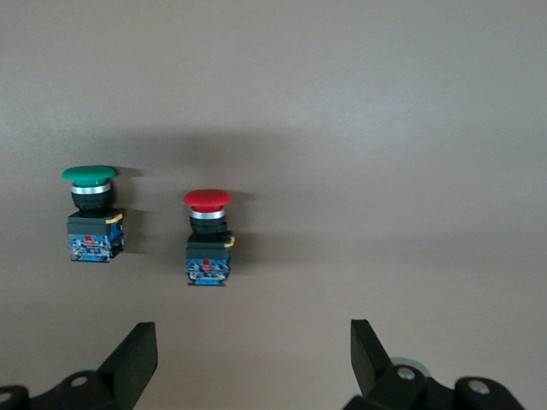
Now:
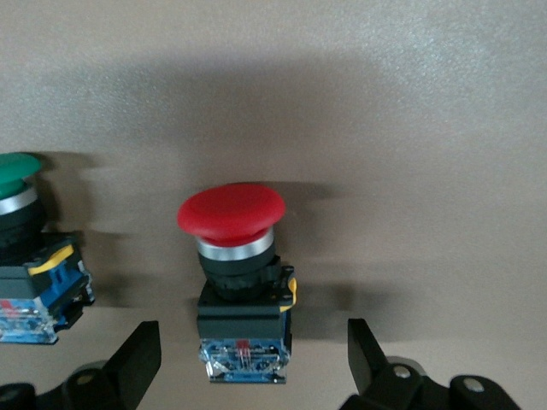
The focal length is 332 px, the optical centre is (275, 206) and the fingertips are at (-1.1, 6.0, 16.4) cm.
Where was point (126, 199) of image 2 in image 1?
[152, 193]
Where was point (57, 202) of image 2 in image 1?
[115, 192]
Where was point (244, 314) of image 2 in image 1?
[208, 246]
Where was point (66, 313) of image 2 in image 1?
[112, 249]
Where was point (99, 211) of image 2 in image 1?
[137, 198]
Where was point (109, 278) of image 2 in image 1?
[135, 235]
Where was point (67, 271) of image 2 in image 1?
[116, 227]
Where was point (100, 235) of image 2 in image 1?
[135, 211]
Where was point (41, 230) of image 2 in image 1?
[108, 205]
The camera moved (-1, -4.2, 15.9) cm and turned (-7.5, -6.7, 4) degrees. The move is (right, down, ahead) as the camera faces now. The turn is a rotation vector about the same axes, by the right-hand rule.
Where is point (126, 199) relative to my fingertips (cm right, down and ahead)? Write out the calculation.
Same point in image 1: (152, 193)
Lens distortion: small
With the camera's turn undone = (152, 193) rotated by (7.5, 6.7, -4) degrees = (191, 157)
Disparity in x = 191 - 126 = 65 px
Pixels from centre = 191 - 275 = -84 px
Depth = (focal length * move right - pixels from centre * move ahead) / disparity = (332 * (-1) - (-84) * 15.9) / 65 = (-332 - (-1335.6)) / 65 = 1003.6 / 65 = 15.4 cm
Right of the camera = (x - centre x) * depth / focal length = (126 - 275) * 15.4 / 332 = -6.9 cm
Down from the camera = (y - centre y) * depth / focal length = (199 - 206) * 15.4 / 332 = -0.3 cm
From the fingertips = (right, down, depth) - fingertips = (-6.9, -0.3, 15.4) - (-1.1, 6.0, 16.4) = (-5.8, -6.3, -1.0) cm
Between the fingers? no
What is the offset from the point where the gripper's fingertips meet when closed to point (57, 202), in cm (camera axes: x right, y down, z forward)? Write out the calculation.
Same point in image 1: (115, 192)
Lens distortion: small
With the camera's turn undone = (115, 192) rotated by (7.5, 6.7, -4) degrees = (157, 159)
Disparity in x = 157 - 57 = 100 px
Pixels from centre = 157 - 275 = -118 px
Depth = (focal length * move right - pixels from centre * move ahead) / disparity = (332 * (-1) - (-118) * 15.9) / 100 = (-332 - (-1876.2)) / 100 = 1544.2 / 100 = 15.4 cm
Right of the camera = (x - centre x) * depth / focal length = (57 - 275) * 15.4 / 332 = -10.1 cm
Down from the camera = (y - centre y) * depth / focal length = (202 - 206) * 15.4 / 332 = -0.2 cm
From the fingertips = (right, down, depth) - fingertips = (-10.1, -0.2, 15.4) - (-1.1, 6.0, 16.4) = (-9.0, -6.2, -1.0) cm
Between the fingers? no
